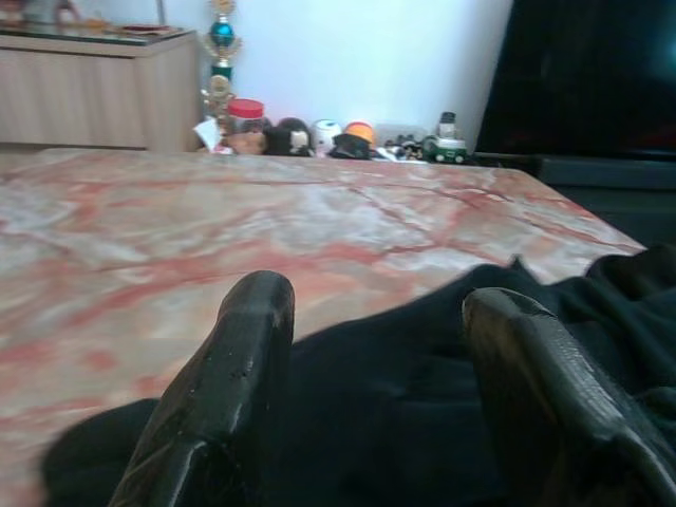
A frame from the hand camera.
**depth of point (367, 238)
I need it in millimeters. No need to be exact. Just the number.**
505

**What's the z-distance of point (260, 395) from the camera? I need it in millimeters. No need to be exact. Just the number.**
63

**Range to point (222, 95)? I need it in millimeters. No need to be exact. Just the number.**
1207

